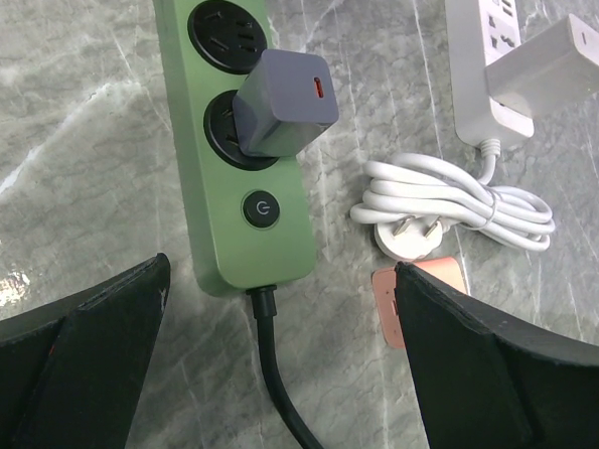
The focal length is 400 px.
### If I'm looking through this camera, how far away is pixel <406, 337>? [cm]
It's roughly 13.3 cm from the lens.

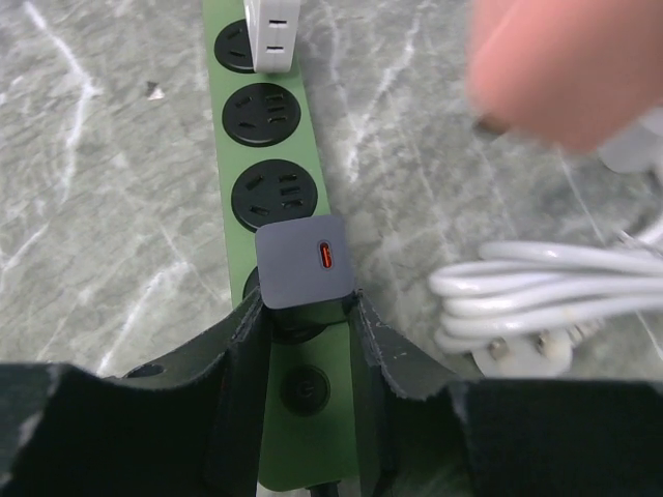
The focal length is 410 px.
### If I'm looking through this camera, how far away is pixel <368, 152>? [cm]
It's roughly 21.6 cm from the lens.

